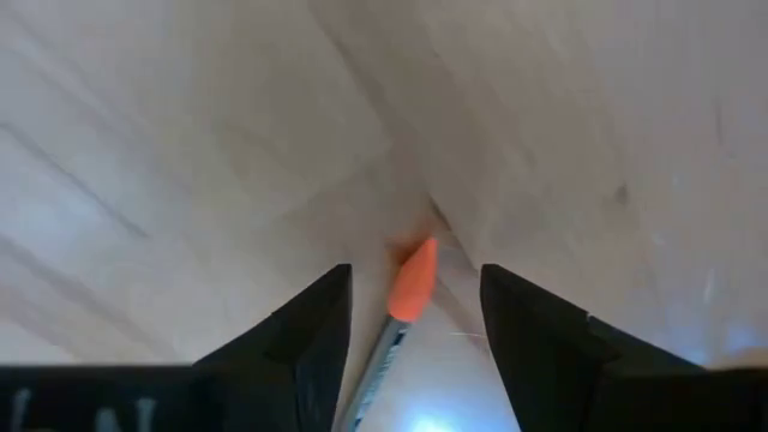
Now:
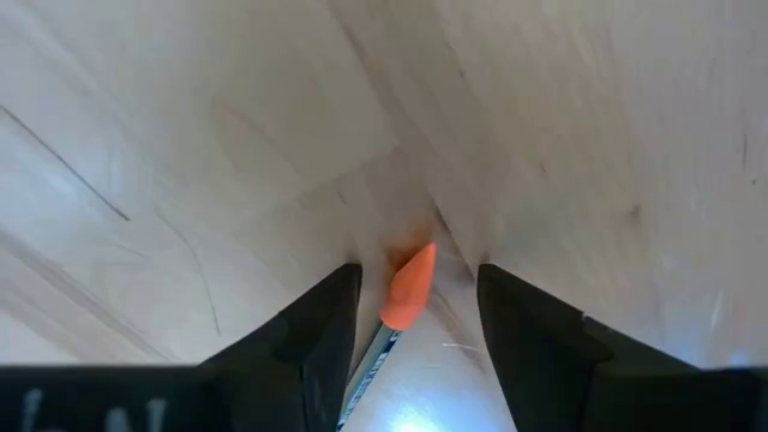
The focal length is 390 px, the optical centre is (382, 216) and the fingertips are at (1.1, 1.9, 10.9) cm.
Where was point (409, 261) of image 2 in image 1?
[412, 255]
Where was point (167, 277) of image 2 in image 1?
[178, 285]
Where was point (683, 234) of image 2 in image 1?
[668, 213]
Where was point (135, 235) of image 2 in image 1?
[147, 248]
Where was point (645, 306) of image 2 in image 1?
[636, 285]
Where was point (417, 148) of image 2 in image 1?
[410, 149]
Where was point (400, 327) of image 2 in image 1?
[408, 319]
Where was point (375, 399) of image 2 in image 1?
[391, 391]
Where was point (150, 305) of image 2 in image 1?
[162, 311]
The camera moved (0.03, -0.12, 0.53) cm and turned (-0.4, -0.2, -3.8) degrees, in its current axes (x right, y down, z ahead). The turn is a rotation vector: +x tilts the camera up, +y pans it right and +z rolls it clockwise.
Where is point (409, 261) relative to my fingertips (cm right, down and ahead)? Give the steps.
In image 1: (412, 255)
Lens distortion: small
With the camera's turn undone = (412, 255) rotated by (0.4, 0.2, 3.8) degrees = (411, 254)
Disparity in y = 254 - 261 = -7 px, too small to triangulate
Depth ≈ 10.7 cm
Right of the camera = (x - centre x) × depth / focal length = (409 - 382) × 10.7 / 390 = 0.7 cm
Down from the camera = (y - centre y) × depth / focal length = (261 - 216) × 10.7 / 390 = 1.2 cm
Offset = (right, down, depth) - fingertips = (0.7, 1.2, 10.7) - (1.1, 1.9, 10.9) = (-0.4, -0.7, -0.2) cm
Between the fingers? yes
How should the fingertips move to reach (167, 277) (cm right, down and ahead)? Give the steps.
In image 1: (178, 285)
Lens distortion: small
With the camera's turn undone = (178, 285) rotated by (0.4, 0.2, 3.8) degrees = (176, 268)
Disparity in x = 176 - 167 = 9 px, too small to triangulate
Depth ≈ 11.0 cm
Right of the camera = (x - centre x) × depth / focal length = (167 - 382) × 11.0 / 390 = -6.1 cm
Down from the camera = (y - centre y) × depth / focal length = (277 - 216) × 11.0 / 390 = 1.7 cm
Offset = (right, down, depth) - fingertips = (-6.1, 1.7, 11.0) - (1.1, 1.9, 10.9) = (-7.2, -0.2, 0.1) cm
Between the fingers? no
